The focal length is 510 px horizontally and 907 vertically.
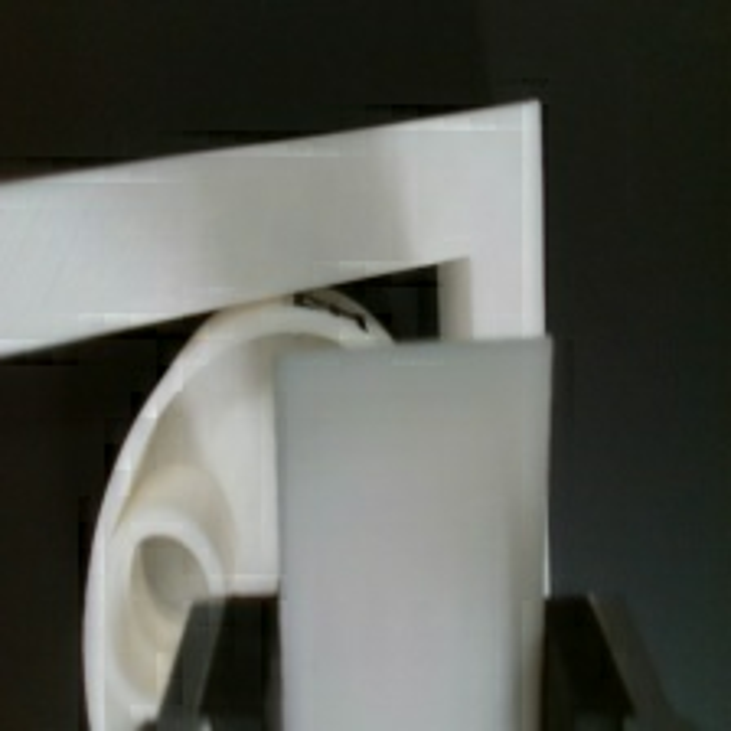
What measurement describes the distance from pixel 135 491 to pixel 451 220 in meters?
0.093

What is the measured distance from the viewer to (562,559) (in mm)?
182

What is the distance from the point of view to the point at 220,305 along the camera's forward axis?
12.2cm

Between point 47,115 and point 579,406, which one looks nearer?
point 47,115

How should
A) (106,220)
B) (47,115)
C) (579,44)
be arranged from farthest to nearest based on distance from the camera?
1. (579,44)
2. (47,115)
3. (106,220)

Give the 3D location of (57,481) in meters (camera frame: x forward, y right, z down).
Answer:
(0.149, -0.090, 0.020)

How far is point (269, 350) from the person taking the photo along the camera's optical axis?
0.477 feet

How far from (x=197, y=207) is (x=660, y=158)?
14.7 cm

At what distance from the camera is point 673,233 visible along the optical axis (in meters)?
0.176

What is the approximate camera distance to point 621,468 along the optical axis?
18.3cm

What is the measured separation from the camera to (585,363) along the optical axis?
17.5cm

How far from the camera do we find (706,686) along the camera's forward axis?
20.1 cm

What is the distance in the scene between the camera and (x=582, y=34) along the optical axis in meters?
0.162

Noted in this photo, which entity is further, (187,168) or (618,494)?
(618,494)

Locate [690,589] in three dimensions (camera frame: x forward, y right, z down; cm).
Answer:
(19.4, 12.0, 4.8)

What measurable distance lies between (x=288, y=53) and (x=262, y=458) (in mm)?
66

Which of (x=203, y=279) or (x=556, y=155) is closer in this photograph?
(x=203, y=279)

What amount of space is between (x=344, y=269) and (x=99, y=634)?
81mm

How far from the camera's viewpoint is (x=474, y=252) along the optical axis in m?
0.133

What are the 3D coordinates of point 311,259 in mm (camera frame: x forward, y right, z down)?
(125, -14, -14)

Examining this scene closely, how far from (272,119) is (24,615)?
4.31 inches

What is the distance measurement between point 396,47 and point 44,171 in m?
0.099

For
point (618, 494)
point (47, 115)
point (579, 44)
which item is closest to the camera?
point (47, 115)
